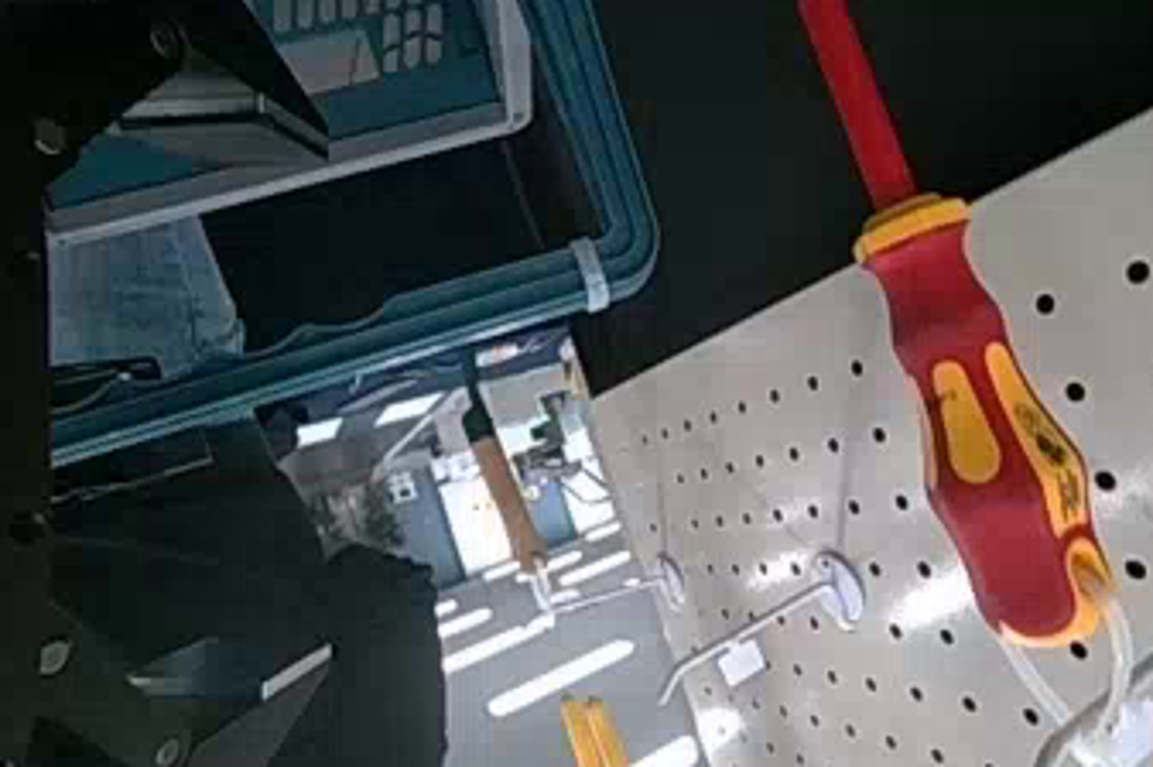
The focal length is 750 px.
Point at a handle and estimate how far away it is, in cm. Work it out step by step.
Pixel: (1000, 457)
Endpoints: (884, 217), (1080, 639)
Size in the image = √((1080 − 884)² + (639 − 217)²) = 465 px
Physical size ≈ 9.6 cm
Distance from the camera = focal length × physical size / size in the image = 750 × 9.6 / 465 = 15.5 cm
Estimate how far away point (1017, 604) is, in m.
0.15
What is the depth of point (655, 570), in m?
0.52
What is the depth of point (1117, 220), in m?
0.21
